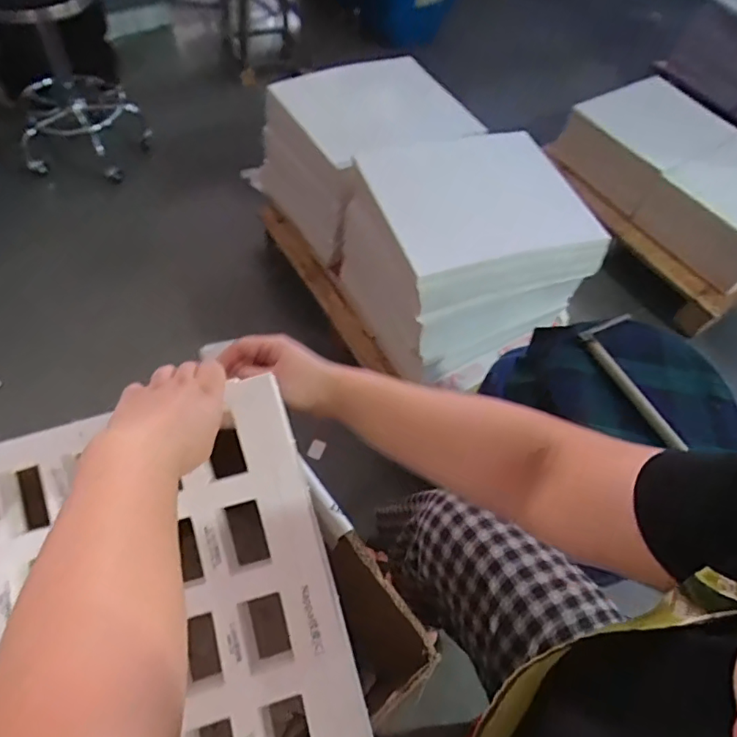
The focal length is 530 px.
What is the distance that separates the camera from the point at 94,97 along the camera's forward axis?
176.9 cm

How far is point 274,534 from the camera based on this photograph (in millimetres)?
473

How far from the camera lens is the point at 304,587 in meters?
0.465

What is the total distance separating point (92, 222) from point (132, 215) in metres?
0.123

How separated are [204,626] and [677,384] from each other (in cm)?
70.4

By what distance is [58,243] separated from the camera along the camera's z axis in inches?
64.89

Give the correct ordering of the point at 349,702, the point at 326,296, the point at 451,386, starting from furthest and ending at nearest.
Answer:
the point at 326,296, the point at 451,386, the point at 349,702

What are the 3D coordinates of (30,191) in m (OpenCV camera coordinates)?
(-1.027, -0.537, 1.621)

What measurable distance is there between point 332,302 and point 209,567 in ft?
3.062

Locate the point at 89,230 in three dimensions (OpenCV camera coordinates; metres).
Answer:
(-0.894, -0.442, 1.707)

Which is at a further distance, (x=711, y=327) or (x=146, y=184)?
(x=146, y=184)

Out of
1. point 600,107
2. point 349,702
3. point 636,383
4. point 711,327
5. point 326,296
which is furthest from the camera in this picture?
point 600,107

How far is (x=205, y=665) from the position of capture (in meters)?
0.470

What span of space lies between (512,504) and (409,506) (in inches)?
14.47

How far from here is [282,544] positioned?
1.548ft

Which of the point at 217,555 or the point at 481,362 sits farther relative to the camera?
the point at 481,362

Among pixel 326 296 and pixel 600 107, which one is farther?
pixel 600 107

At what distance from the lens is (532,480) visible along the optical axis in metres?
0.417

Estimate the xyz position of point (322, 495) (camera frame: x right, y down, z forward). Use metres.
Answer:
(-0.049, 0.136, 0.573)

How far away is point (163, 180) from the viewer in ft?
5.939

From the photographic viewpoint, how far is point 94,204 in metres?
1.723

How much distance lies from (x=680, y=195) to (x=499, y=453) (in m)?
1.701

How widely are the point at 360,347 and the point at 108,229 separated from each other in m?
1.021
